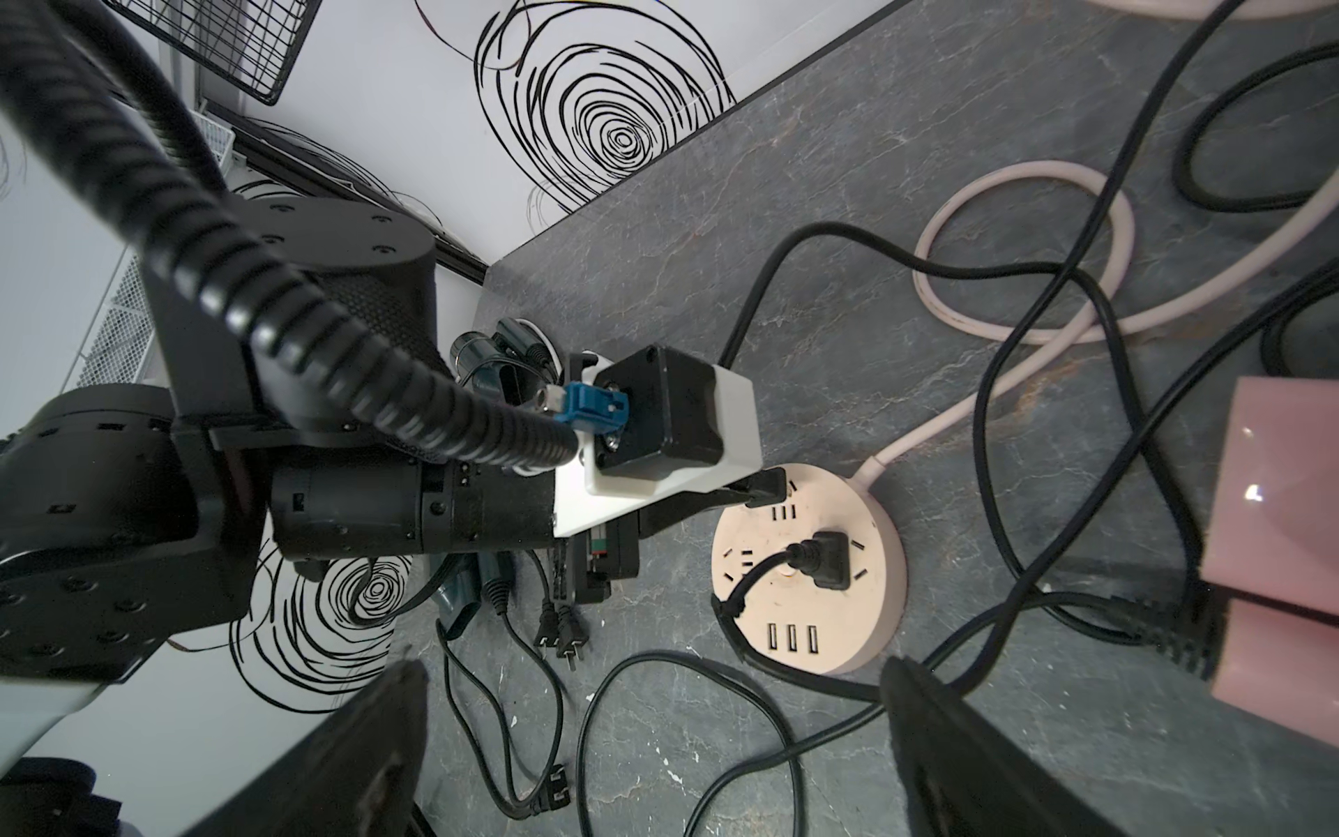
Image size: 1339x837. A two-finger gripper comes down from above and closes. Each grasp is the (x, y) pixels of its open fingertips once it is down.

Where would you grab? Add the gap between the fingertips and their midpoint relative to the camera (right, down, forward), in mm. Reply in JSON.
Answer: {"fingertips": [[789, 718], [812, 779]], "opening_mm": 27, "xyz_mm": [80, 170, 257]}

